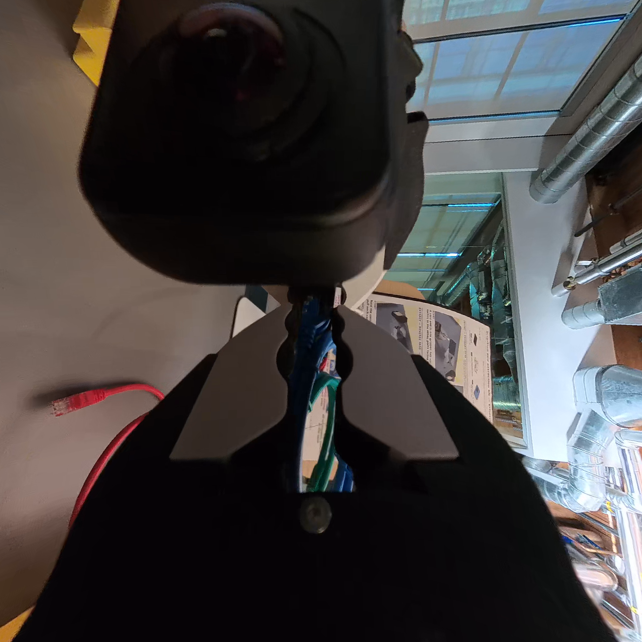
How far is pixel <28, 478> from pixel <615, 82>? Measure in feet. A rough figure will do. 14
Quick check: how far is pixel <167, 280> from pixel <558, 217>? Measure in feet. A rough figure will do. 12
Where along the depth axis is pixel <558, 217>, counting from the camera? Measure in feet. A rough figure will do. 9
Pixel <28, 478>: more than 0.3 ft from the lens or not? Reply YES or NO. YES
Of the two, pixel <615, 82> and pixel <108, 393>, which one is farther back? pixel <615, 82>
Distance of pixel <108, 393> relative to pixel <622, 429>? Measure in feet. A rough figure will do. 10
